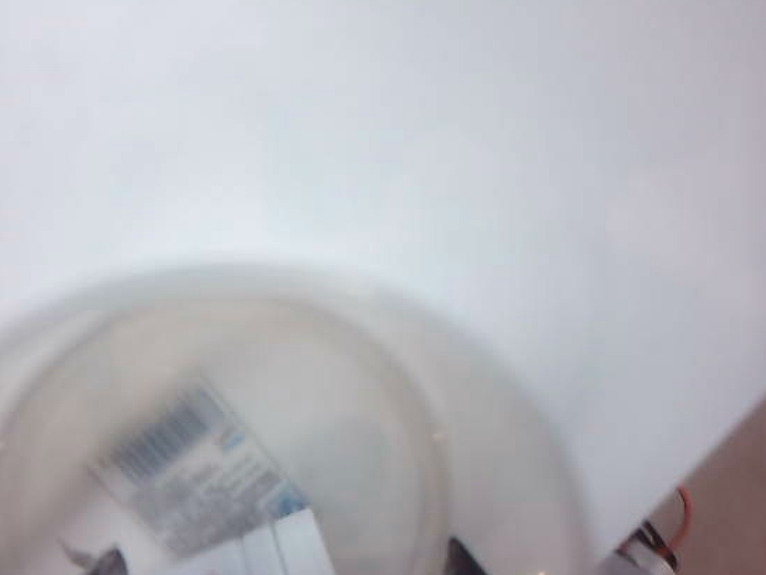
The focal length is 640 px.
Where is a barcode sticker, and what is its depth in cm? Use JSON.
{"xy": [192, 472], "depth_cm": 18.9}
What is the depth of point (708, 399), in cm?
22.7
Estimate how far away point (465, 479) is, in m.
0.211
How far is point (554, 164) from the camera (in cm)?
19.9
